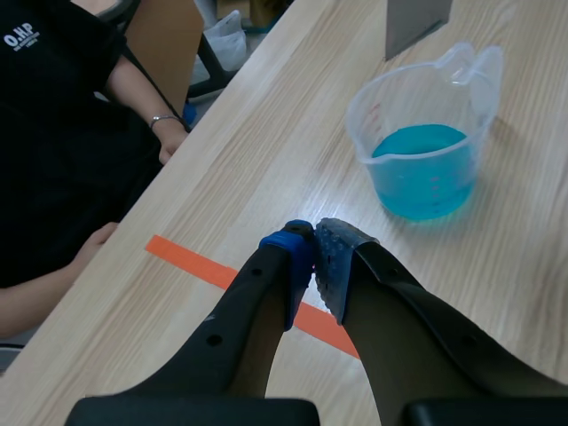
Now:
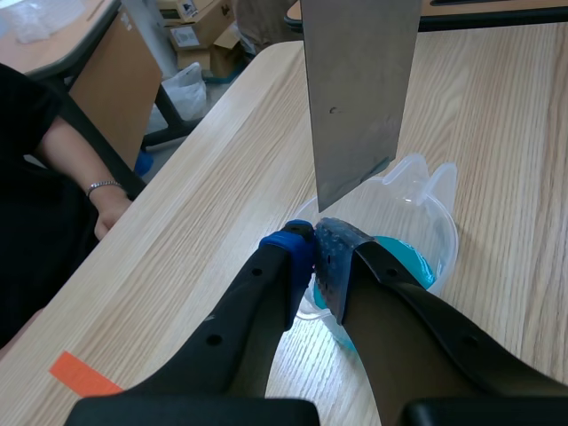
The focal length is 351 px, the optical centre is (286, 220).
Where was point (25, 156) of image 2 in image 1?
[95, 93]
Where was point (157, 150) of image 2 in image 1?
[199, 102]
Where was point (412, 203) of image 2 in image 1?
[459, 85]
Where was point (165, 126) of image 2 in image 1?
[207, 77]
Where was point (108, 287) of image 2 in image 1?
[185, 186]
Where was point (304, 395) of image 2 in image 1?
hidden
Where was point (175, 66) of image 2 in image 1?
[214, 16]
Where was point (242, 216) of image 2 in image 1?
[300, 125]
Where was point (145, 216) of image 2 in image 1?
[211, 130]
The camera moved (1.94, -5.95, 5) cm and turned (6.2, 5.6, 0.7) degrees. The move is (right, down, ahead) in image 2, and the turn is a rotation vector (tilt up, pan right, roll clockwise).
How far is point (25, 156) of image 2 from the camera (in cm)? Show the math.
Same point in image 1: (95, 93)
Lens distortion: small
With the camera's turn undone = (95, 93) rotated by (-6.2, -5.6, -0.7) degrees = (54, 131)
Disparity in x = 54 - 25 = 29 px
Pixels from centre = 54 - 286 = -232 px
Depth = (focal length * move right - pixels from centre * move ahead) / disparity = (351 * 1.94 - (-232) * 5) / 29 = (680.94 - (-1160)) / 29 = 1840.94 / 29 = 63.5 cm
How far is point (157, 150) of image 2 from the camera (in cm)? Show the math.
Same point in image 1: (199, 102)
Lens distortion: small
With the camera's turn undone = (199, 102) rotated by (-6.2, -5.6, -0.7) degrees = (164, 141)
Disparity in y = 141 - 150 = -9 px, too small to triangulate
Depth ≈ 181.3 cm
